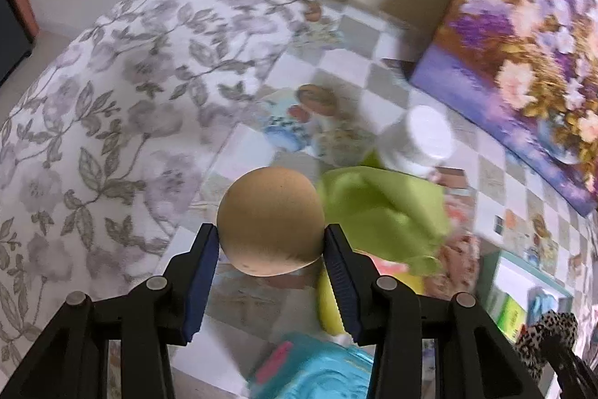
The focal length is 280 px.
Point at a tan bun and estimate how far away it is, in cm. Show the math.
Position in the image: (270, 217)
Endpoints: (261, 167), (279, 274)
Apparent span = √((279 - 261)² + (274 - 167)²) = 109 px
Physical span ≈ 4.7 cm
Distance = focal length × physical span / apparent span = 280 × 4.7 / 109 = 12.1 cm
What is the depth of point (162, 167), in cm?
26.3
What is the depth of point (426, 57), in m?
0.318
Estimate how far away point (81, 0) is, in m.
0.632
